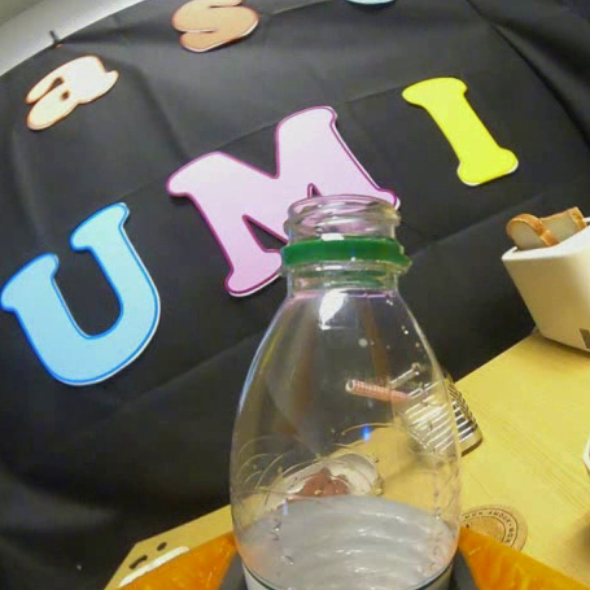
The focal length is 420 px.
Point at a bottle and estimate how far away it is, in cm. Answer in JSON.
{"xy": [348, 444], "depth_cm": 9.2}
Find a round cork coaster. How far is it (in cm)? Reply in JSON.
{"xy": [497, 521], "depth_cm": 31.3}
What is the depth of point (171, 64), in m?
0.634
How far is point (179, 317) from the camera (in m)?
0.664
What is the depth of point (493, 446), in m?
0.436
